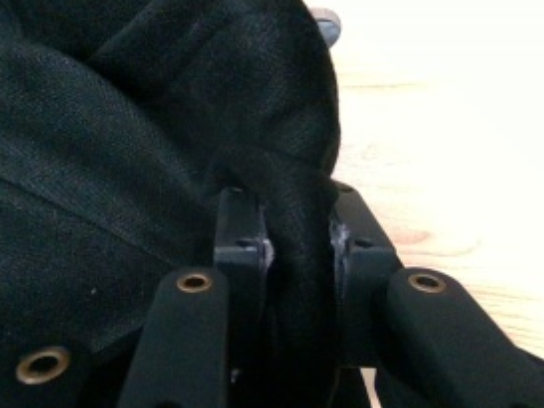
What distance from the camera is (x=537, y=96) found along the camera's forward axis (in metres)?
0.314

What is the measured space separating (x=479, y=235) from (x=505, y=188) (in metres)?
0.038

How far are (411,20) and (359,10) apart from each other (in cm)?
4.3

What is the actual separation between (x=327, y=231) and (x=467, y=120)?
27.3 cm

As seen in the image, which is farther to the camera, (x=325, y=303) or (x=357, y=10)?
(x=357, y=10)

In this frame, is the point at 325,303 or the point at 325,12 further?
the point at 325,12

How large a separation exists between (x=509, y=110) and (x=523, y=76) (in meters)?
0.028

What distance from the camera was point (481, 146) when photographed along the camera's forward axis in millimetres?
315

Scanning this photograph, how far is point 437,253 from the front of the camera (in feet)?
1.003

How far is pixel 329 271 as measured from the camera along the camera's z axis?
8.8cm

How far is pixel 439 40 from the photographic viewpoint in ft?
1.123

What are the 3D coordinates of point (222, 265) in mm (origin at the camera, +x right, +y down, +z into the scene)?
(-9, 11, 80)

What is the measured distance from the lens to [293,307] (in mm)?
85

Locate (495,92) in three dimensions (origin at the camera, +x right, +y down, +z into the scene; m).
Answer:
(0.161, -0.081, 0.322)

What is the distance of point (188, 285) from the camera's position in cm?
7.5

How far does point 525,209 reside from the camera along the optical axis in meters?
0.299

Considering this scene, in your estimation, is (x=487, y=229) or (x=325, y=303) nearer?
(x=325, y=303)
